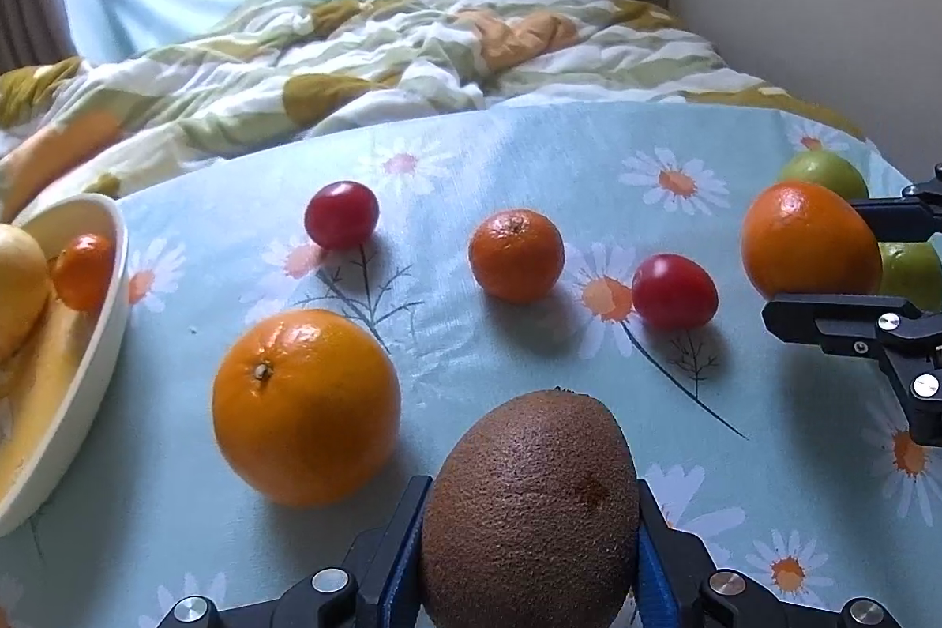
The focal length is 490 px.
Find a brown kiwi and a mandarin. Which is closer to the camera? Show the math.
Brown kiwi: at (531, 531), depth ≈ 8.8 cm
Mandarin: at (516, 253), depth ≈ 17.0 cm
Comparison: 8.8 < 17.0
Answer: brown kiwi
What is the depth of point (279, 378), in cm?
11.3
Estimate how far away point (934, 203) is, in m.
0.135
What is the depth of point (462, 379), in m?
0.171
